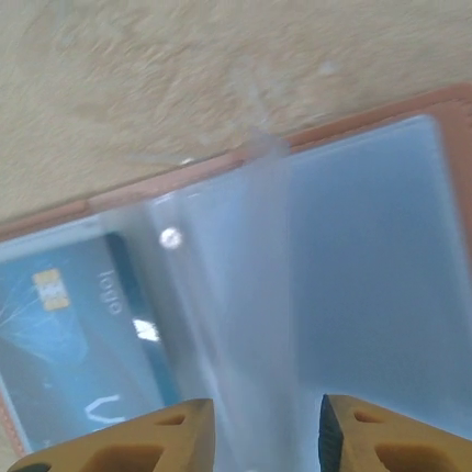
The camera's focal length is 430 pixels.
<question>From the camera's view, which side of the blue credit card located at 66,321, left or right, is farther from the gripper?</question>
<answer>Left.</answer>
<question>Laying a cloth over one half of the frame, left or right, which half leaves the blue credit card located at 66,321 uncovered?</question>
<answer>Right.</answer>
